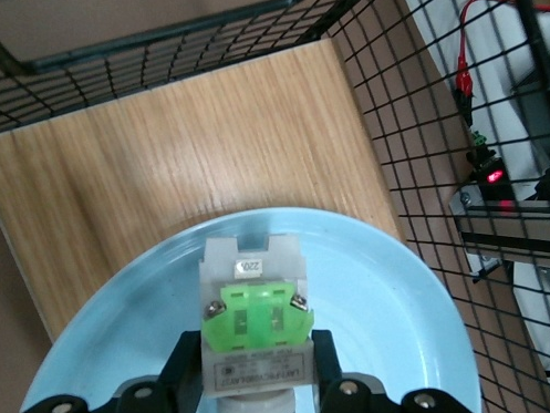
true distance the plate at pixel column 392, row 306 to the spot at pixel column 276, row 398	2.8 in
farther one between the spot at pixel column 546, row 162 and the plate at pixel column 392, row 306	the spot at pixel column 546, row 162
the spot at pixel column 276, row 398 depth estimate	5.8 in
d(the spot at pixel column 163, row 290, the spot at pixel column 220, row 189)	1.8 in
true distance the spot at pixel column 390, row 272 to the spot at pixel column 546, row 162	13.7 in
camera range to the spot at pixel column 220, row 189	7.0 in
